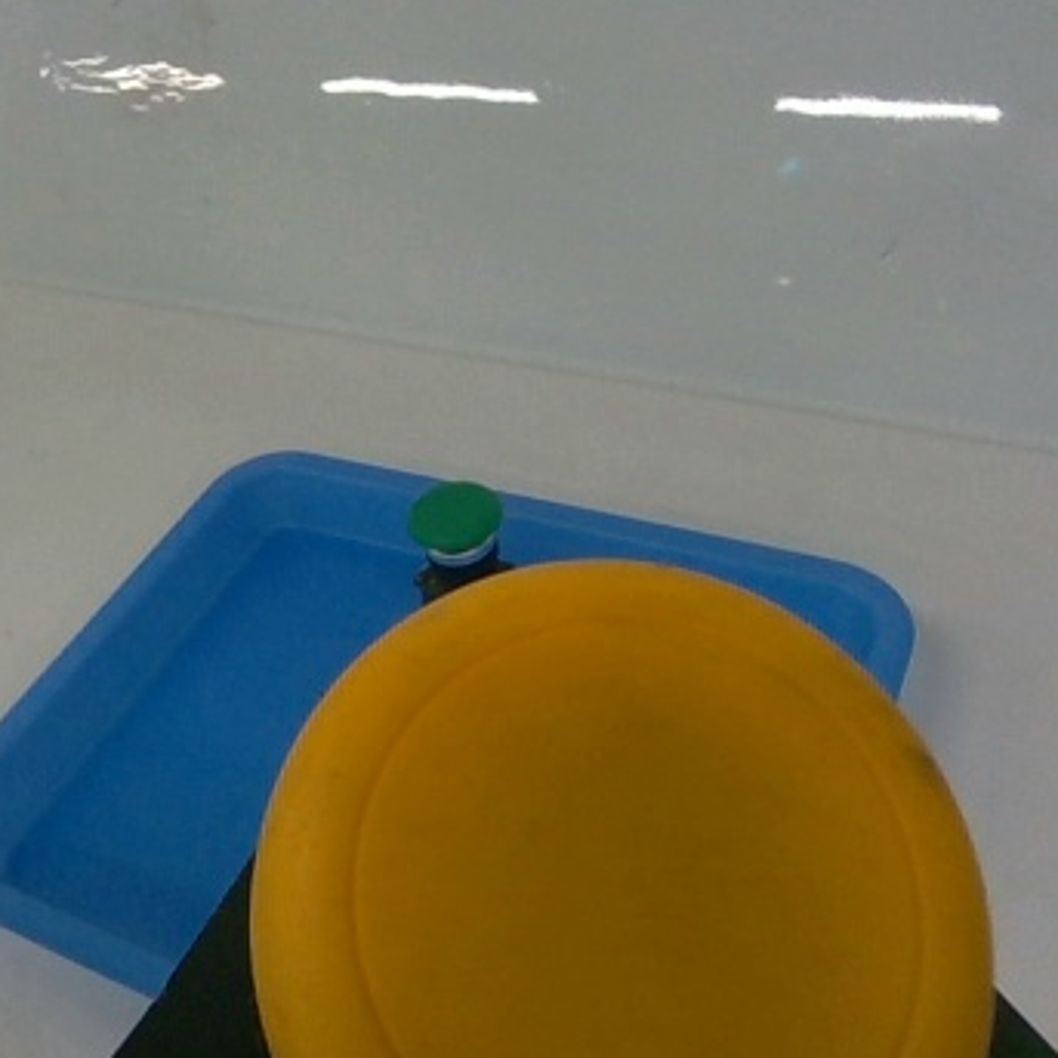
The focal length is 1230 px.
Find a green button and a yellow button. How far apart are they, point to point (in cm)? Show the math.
Green button: at (458, 519), depth ≈ 48.1 cm
Yellow button: at (624, 923), depth ≈ 6.2 cm
Offset in the image plane ≈ 1.6 cm
Depth offset = 48.1 - 6.2 = 41.9 cm
Total distance = √(offset in the image plane² + depth offset²) = √(1.6² + 41.9²) = 41.9 cm
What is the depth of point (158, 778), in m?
0.507
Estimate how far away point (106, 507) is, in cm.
66.0
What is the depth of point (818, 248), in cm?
60.5
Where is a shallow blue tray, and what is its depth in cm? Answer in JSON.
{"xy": [94, 828], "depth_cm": 49.3}
